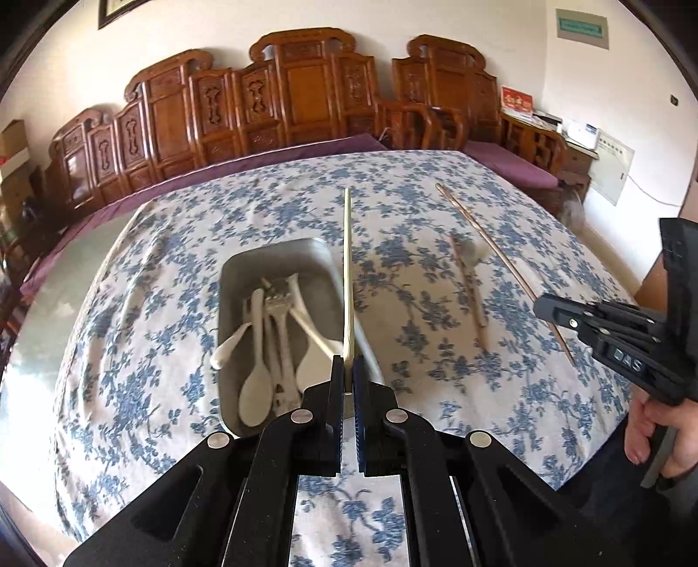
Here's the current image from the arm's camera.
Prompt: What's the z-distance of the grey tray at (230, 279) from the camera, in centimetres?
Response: 28.0cm

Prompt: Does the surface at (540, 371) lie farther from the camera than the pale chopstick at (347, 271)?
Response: yes

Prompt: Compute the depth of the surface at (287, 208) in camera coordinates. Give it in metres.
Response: 0.465m

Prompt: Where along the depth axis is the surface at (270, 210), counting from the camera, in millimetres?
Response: 461mm

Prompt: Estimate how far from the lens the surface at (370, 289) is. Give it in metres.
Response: 0.319m

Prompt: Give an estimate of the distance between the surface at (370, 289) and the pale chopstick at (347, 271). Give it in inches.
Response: 6.5in

